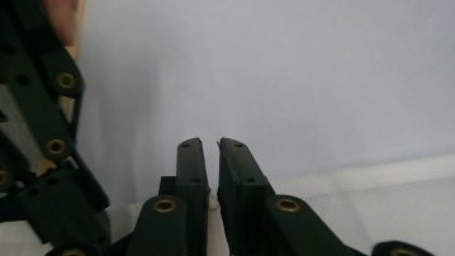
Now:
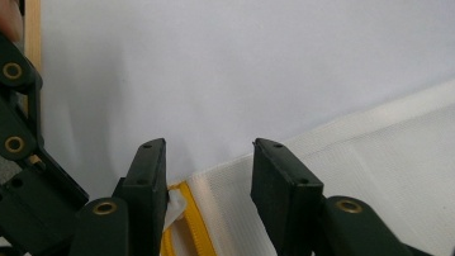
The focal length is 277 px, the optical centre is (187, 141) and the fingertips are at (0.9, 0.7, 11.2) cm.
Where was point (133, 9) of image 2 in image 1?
[171, 25]
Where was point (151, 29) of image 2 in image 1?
[185, 48]
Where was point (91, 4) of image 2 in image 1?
[133, 13]
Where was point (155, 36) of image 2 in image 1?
[188, 55]
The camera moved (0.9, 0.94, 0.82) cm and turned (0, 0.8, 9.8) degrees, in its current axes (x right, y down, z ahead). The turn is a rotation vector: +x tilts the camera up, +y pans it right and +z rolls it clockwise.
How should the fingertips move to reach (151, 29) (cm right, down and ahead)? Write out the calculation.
Match in image 1: (185, 48)
Lens distortion: small
With the camera's turn undone = (185, 48) rotated by (0, -0.8, -9.8) degrees = (165, 50)
Shift in y = 50 - 29 = 21 px
Pixels from centre = 50 - 141 = -91 px
Depth = (focal length · move down - pixels from centre · move ahead) / shift = (277 · 0.94 - (-91) · 0.82) / 21 = (260.38 - (-74.62)) / 21 = 335 / 21 = 16.0 cm
Right of the camera = (x - centre x) · depth / focal length = (151 - 187) · 16.0 / 277 = -2.1 cm
Down from the camera = (y - centre y) · depth / focal length = (29 - 141) · 16.0 / 277 = -6.5 cm
Offset = (right, down, depth) - fingertips = (-2.1, -6.5, 16.0) - (0.9, 0.7, 11.2) = (-3.0, -7.2, 4.8) cm
If I closed now, would that point be between the fingertips? no
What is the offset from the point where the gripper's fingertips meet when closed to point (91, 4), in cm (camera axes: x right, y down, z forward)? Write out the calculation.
Match in image 1: (133, 13)
Lens distortion: small
With the camera's turn undone = (133, 13) rotated by (0, -0.8, -9.8) degrees = (108, 24)
Shift in y = 24 - 4 = 20 px
Pixels from centre = 24 - 141 = -117 px
Depth = (focal length · move down - pixels from centre · move ahead) / shift = (277 · 0.94 - (-117) · 0.82) / 20 = (260.38 - (-95.94)) / 20 = 356.32 / 20 = 17.8 cm
Right of the camera = (x - centre x) · depth / focal length = (91 - 187) · 17.8 / 277 = -6.2 cm
Down from the camera = (y - centre y) · depth / focal length = (4 - 141) · 17.8 / 277 = -8.8 cm
Offset = (right, down, depth) - fingertips = (-6.2, -8.8, 17.8) - (0.9, 0.7, 11.2) = (-7.1, -9.5, 6.6) cm
If I closed now, would that point be between the fingertips? no
